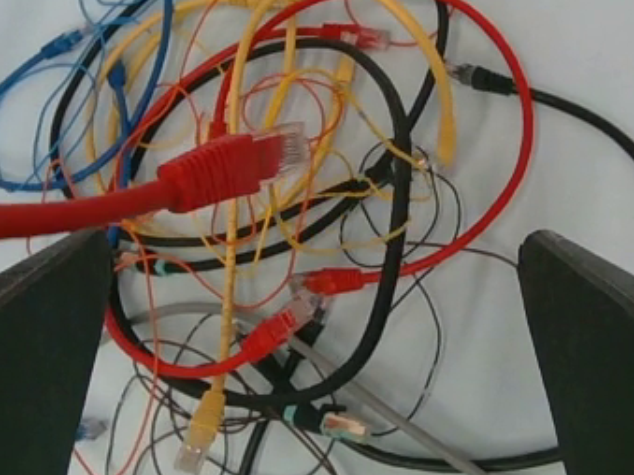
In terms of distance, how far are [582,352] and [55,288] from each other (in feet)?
0.28

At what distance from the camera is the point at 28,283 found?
11.3 centimetres

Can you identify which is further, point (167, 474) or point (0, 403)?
point (167, 474)

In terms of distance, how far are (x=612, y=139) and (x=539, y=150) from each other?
0.123 ft

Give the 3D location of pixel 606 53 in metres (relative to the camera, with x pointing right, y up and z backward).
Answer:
(0.158, 0.100, -0.390)

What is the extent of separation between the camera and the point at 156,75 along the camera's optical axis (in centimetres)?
48.5

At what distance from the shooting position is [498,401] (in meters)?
0.37

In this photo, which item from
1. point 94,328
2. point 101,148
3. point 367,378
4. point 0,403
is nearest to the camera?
point 0,403

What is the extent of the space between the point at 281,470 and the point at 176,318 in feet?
0.36

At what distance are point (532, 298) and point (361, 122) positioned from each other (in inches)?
11.96

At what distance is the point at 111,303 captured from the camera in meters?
0.46

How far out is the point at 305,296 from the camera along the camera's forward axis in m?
0.41

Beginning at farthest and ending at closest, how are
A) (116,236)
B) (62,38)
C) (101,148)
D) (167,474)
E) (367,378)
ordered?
(62,38)
(101,148)
(116,236)
(167,474)
(367,378)

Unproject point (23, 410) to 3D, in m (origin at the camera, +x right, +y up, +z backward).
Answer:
(-0.043, -0.025, -0.110)

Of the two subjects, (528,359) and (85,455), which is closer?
(528,359)

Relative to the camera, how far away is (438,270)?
39.8 centimetres

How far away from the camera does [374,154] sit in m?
0.43

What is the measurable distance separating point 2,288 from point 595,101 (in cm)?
34.9

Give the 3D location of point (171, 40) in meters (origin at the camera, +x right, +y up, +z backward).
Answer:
(-0.104, 0.141, -0.510)

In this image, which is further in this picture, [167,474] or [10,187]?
[10,187]

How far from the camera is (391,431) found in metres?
0.38

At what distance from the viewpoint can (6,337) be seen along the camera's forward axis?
0.10 meters

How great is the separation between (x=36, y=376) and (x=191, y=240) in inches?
13.42
